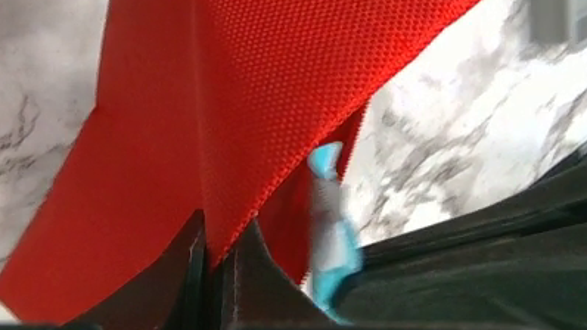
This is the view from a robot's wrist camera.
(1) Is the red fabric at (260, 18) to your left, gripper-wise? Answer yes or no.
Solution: no
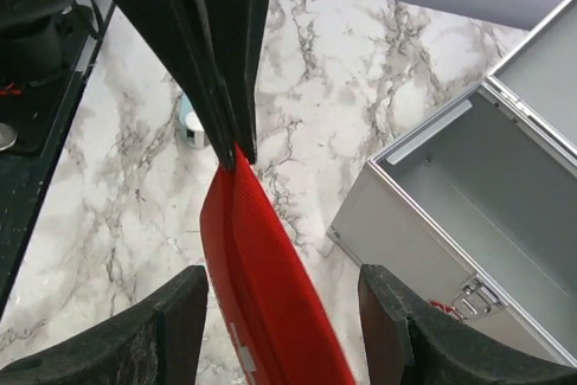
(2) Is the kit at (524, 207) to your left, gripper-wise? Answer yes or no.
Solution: no
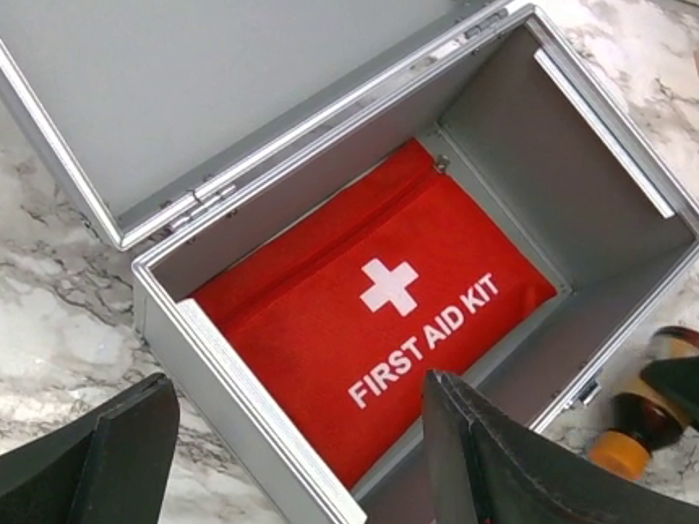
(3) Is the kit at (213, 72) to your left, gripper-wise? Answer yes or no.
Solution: yes
